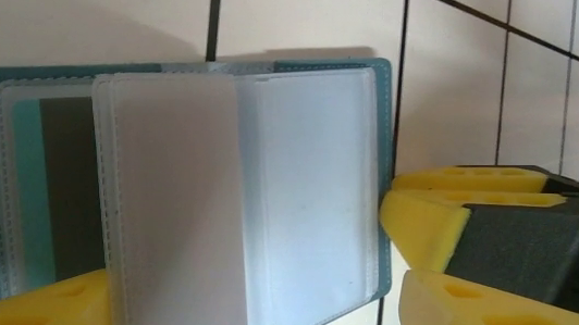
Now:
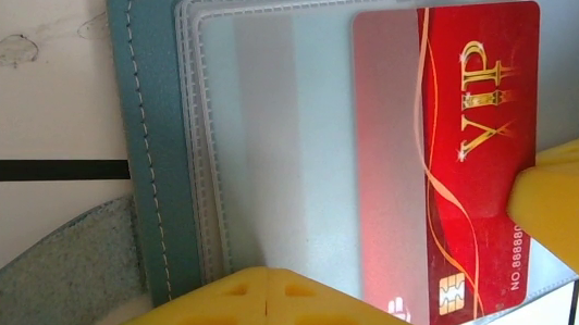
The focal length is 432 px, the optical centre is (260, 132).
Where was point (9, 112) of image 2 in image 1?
out of view
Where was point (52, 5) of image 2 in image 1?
out of view
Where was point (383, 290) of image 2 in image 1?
hidden
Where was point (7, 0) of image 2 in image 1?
out of view
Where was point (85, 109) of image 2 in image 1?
out of view
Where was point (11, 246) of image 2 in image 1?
out of view
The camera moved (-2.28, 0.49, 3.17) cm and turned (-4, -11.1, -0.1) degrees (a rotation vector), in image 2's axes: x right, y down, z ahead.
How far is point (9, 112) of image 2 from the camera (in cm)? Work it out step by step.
Same point in image 1: out of view, so can't triangulate
Depth by eye ~ 7.5 cm
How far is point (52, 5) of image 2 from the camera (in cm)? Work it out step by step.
Same point in image 1: out of view, so can't triangulate
Depth by eye ~ 7.6 cm
